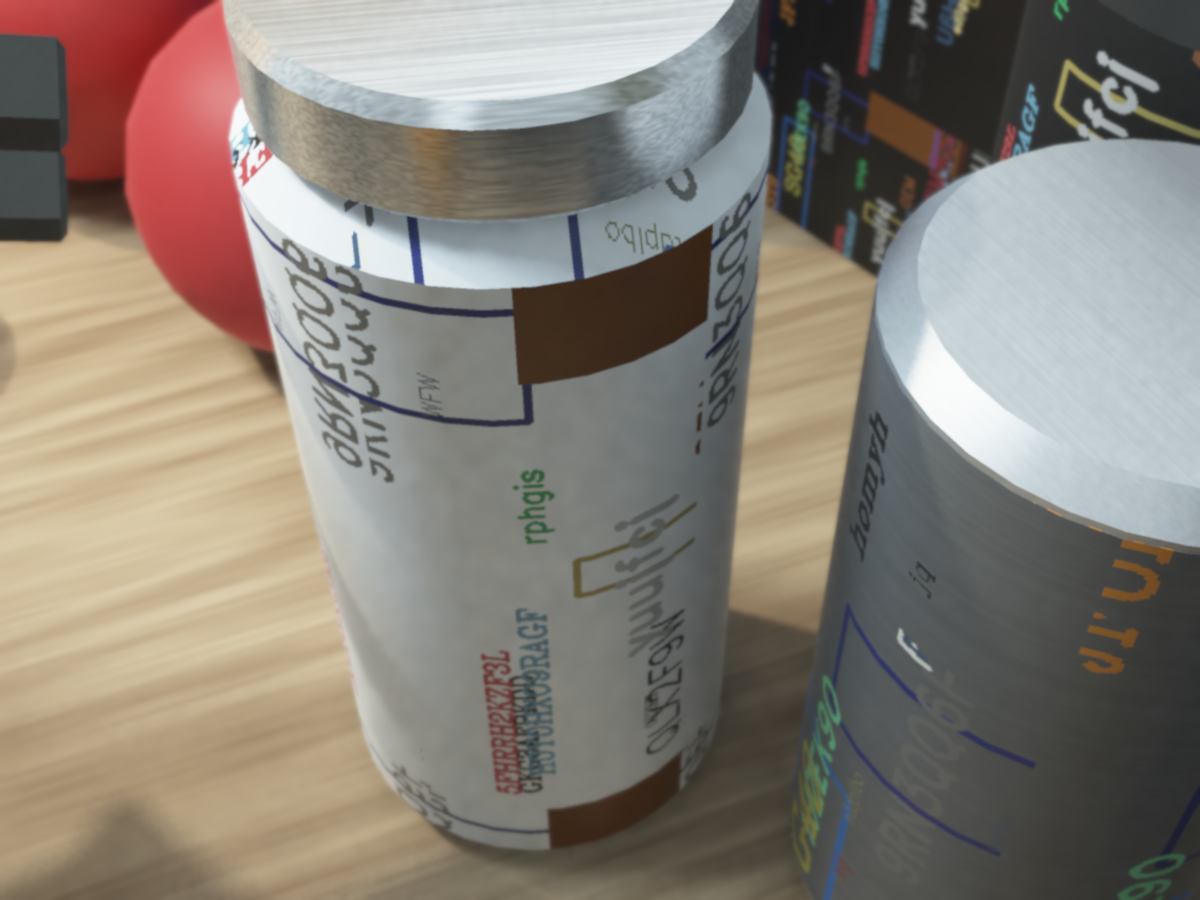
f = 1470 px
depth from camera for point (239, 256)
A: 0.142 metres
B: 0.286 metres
B
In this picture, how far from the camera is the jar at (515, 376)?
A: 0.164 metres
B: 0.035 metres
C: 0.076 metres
A
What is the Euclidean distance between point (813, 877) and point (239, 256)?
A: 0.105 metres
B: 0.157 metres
B
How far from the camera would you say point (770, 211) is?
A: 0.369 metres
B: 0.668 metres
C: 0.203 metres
A
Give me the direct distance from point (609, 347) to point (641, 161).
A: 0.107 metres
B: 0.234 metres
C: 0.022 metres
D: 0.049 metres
C
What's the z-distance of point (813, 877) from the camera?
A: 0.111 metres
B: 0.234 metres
B
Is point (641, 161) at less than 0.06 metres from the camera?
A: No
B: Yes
A
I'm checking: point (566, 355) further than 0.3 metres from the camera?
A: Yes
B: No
B
